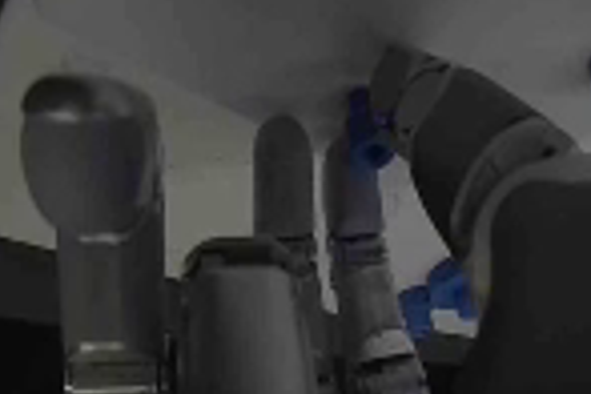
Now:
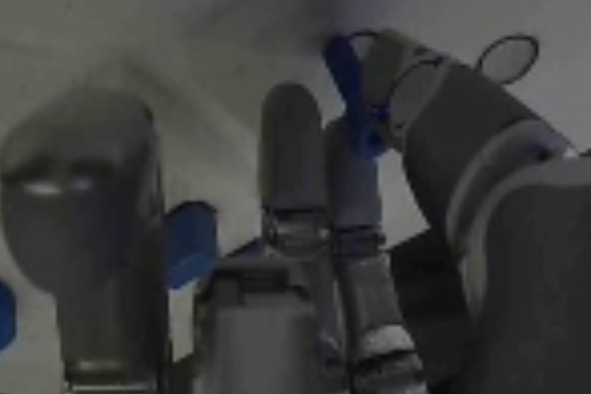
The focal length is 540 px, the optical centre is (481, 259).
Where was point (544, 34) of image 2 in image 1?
out of view
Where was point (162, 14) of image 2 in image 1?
out of view
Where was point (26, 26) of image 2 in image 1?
out of view
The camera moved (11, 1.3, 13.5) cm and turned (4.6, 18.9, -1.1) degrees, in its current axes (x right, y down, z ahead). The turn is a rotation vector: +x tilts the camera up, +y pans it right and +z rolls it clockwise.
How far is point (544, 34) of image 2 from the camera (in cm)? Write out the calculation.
In image 1: out of view, so can't triangulate
Depth ≈ 16.8 cm
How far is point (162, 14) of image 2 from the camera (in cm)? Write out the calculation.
In image 1: out of view, so can't triangulate
Depth ≈ 11.3 cm
